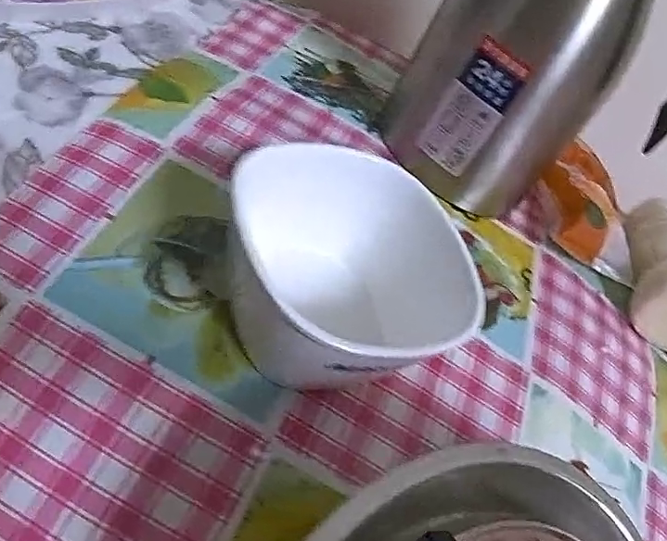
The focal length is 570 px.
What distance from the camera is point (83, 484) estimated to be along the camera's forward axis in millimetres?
182

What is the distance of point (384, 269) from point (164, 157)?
0.435 feet

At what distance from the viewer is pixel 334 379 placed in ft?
0.749

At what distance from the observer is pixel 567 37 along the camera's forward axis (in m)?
0.300

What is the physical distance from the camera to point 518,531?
18.1 cm

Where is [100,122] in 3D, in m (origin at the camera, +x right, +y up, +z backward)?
(-0.128, 0.090, -0.302)

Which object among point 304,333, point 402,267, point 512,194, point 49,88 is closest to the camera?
point 304,333

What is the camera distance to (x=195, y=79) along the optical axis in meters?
0.360

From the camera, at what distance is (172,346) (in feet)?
0.766

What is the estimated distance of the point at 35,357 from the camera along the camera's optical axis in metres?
0.204

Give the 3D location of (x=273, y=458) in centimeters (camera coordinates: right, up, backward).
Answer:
(-2.3, -7.6, -22.2)

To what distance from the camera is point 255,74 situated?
0.395 meters

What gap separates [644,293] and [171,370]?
0.353 m

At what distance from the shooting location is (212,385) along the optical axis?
230mm

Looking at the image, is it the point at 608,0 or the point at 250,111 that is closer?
the point at 608,0

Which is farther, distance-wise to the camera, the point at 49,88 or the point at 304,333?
the point at 49,88

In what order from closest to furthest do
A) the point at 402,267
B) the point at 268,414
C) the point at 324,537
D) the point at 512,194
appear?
the point at 324,537, the point at 268,414, the point at 402,267, the point at 512,194

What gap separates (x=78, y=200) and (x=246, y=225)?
10.9cm

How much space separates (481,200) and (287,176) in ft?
0.593

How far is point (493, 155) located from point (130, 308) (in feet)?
0.813

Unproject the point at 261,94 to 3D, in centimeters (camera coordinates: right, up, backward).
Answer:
(-4.5, 12.2, -38.1)

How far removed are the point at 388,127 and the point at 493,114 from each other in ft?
0.282

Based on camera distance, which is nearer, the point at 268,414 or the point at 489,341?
the point at 268,414
